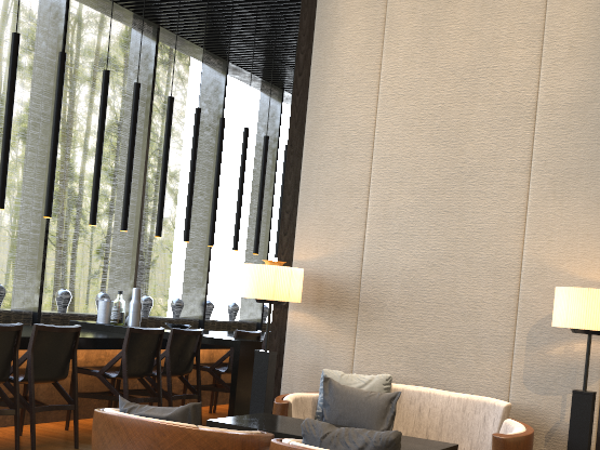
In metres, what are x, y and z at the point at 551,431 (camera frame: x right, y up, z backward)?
(1.39, -1.14, -5.36)

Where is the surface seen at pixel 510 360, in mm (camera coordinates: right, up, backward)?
(1192, -773, -5504)

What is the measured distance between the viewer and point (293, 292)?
18.9 ft

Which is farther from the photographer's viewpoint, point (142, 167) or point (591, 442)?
point (142, 167)

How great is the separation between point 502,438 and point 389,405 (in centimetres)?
73

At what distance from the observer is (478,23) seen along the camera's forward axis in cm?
582

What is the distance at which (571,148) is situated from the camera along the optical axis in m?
5.50

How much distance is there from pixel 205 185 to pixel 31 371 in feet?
19.6

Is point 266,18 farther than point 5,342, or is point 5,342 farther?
point 266,18

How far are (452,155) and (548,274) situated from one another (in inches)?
35.4

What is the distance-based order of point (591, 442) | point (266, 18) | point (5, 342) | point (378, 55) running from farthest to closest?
point (266, 18), point (378, 55), point (5, 342), point (591, 442)

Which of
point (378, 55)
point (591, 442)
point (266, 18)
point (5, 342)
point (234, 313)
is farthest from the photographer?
point (234, 313)

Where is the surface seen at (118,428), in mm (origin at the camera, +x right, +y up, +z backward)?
(-720, -809, -3716)

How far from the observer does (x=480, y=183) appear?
5698mm

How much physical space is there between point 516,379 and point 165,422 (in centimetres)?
250

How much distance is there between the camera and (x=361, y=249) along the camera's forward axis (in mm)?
5970

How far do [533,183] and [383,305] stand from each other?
1.12 m

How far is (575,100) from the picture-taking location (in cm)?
552

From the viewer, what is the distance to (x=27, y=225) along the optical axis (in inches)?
344

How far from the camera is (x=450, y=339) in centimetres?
566

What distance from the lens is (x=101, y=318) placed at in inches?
331

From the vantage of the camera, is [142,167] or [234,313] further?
[234,313]

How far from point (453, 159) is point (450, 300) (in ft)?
2.72
